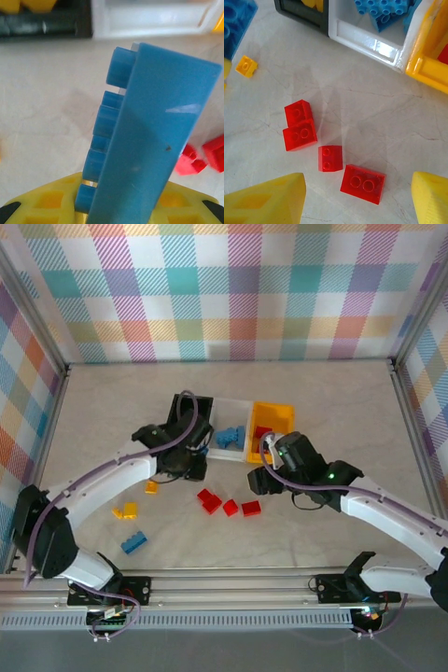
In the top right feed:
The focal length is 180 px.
### Using the camera on the wrist, should the hand be nudged up or down to point right at the white bin @ column 366, row 44?
A: up B: down
A

### Checking alignment with the white bin @ column 366, row 44: does the arm go left or right?
A: left B: right
B

### How far forward until the jaws are level with the white bin @ column 366, row 44?
A: 25.9 inches B: 3.5 inches C: 13.3 inches D: 6.8 inches
D

